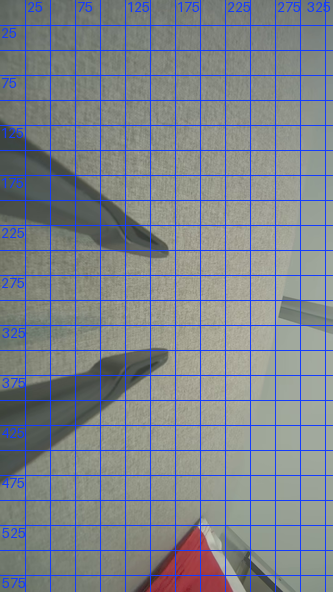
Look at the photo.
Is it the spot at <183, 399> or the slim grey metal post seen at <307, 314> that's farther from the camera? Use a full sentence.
In this photo, of the spot at <183, 399> and the slim grey metal post seen at <307, 314>, the more distant one is the slim grey metal post seen at <307, 314>.

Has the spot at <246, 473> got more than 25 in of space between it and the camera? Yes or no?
yes

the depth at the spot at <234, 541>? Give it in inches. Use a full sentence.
The spot at <234, 541> appears at a camera distance of 35.4 in.

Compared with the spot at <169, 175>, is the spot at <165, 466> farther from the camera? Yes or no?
yes

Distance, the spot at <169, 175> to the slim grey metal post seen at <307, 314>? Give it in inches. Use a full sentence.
From the spot at <169, 175> to the slim grey metal post seen at <307, 314> it is 24.6 in.

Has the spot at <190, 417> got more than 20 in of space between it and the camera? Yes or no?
no

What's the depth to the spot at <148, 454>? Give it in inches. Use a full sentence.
Relative to the camera, the spot at <148, 454> sits at a depth of 7.4 in.

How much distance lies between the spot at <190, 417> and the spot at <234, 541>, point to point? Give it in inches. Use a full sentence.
A straight line from the spot at <190, 417> to the spot at <234, 541> would be 45.8 in long.

